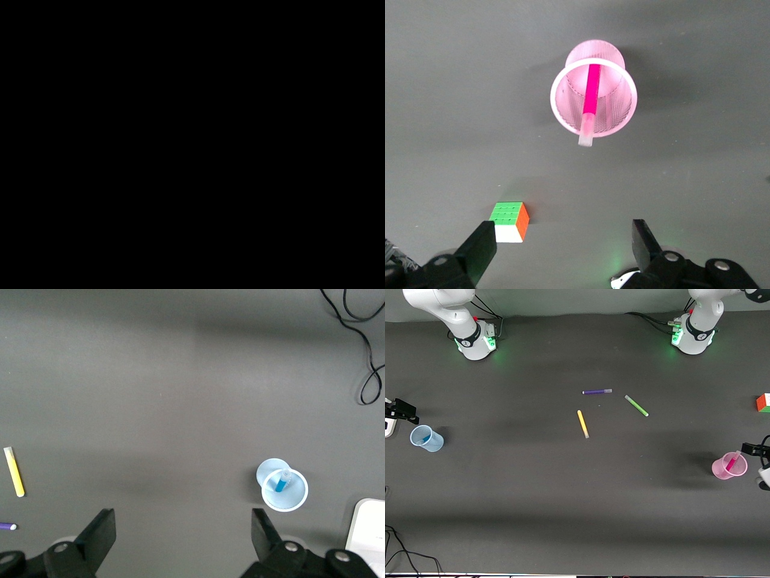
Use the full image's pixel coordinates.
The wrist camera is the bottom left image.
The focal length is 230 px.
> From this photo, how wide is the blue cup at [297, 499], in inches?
4.8 inches.
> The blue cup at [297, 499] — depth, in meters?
0.473 meters.
